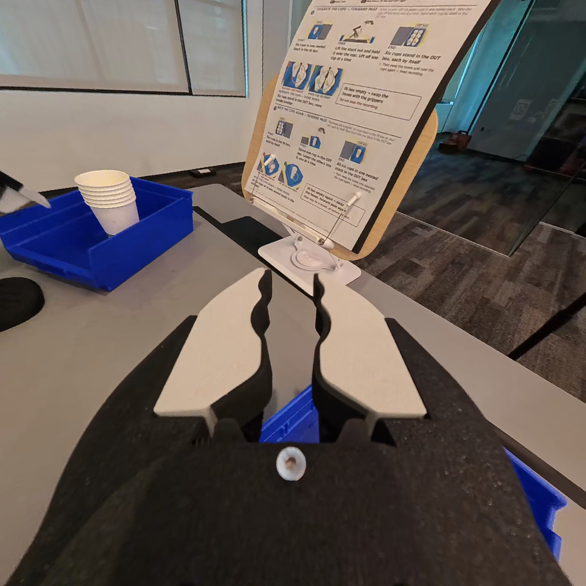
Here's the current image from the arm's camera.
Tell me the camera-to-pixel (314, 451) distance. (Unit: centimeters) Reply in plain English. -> 5.1 centimeters from the camera.
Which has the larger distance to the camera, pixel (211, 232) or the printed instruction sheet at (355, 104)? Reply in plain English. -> Pixel (211, 232) is further.
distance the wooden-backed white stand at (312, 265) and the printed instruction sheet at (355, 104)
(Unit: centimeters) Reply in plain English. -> Just about 30.6 centimeters.
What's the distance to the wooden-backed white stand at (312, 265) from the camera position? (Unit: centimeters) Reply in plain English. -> About 57.8 centimeters.
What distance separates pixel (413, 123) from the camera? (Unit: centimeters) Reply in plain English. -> It's roughly 32.1 centimeters from the lens.
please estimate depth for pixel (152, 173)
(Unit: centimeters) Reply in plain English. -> 269.3 centimeters, roughly.
